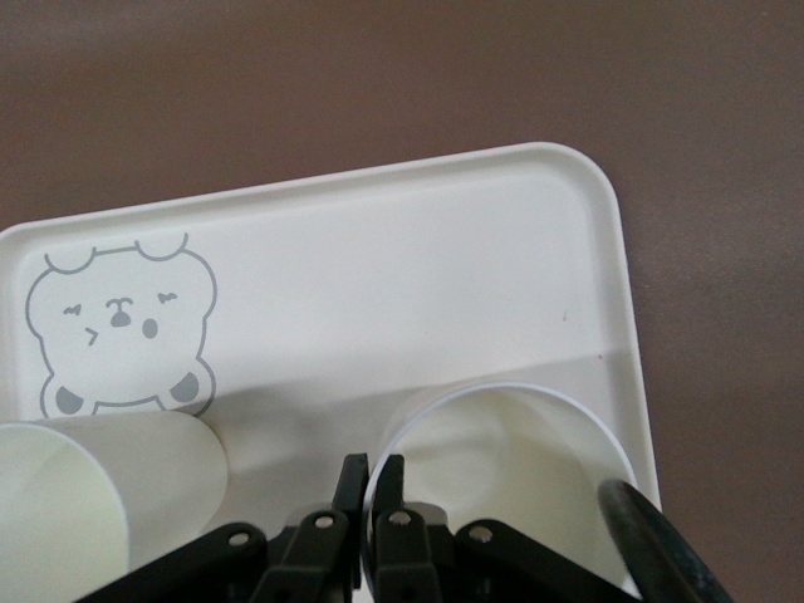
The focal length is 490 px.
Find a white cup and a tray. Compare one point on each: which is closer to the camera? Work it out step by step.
White cup: pixel (157, 495), depth ≈ 16.6 cm
Tray: pixel (280, 313), depth ≈ 23.1 cm
Compare the depths: 16.6 < 23.1
Closer to the camera: white cup
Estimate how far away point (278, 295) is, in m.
0.231
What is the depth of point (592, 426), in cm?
15.2
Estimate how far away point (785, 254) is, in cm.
20.5
